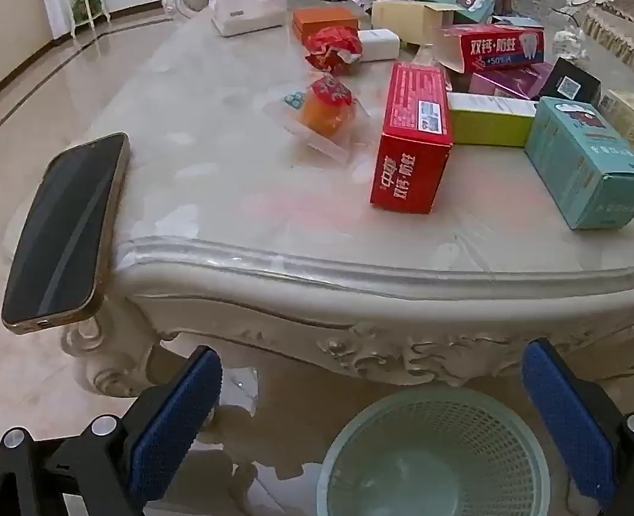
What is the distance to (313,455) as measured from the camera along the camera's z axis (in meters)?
0.544

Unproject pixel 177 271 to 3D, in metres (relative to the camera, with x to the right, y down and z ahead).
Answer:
(-0.078, 0.008, 0.197)

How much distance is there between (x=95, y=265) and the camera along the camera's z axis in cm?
17.7

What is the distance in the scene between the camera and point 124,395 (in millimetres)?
365

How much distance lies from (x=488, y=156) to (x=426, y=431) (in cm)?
38.0

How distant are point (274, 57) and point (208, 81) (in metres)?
0.079

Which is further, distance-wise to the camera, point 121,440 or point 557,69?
point 557,69

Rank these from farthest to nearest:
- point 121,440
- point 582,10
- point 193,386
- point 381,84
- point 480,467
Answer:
1. point 582,10
2. point 480,467
3. point 381,84
4. point 193,386
5. point 121,440

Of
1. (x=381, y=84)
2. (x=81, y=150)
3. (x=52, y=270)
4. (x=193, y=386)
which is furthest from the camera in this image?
(x=381, y=84)

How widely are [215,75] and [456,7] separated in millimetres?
261

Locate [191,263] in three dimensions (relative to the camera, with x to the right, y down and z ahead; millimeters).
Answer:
(-69, 3, 196)

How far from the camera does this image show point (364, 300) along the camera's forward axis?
0.597 feet

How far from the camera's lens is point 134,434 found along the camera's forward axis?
0.070m

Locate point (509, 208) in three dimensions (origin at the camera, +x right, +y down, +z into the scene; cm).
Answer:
(11.5, -3.0, 20.2)

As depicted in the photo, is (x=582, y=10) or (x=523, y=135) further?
(x=582, y=10)

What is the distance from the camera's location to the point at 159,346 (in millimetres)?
358

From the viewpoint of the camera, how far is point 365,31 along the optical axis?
0.333 meters

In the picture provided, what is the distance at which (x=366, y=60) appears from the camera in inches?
13.24

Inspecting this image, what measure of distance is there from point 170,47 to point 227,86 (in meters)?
0.192

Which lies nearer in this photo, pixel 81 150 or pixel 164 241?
pixel 164 241

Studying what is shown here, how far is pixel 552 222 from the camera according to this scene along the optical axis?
0.635 ft

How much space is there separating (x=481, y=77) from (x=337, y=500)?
0.443 meters

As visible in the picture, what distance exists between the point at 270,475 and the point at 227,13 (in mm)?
672
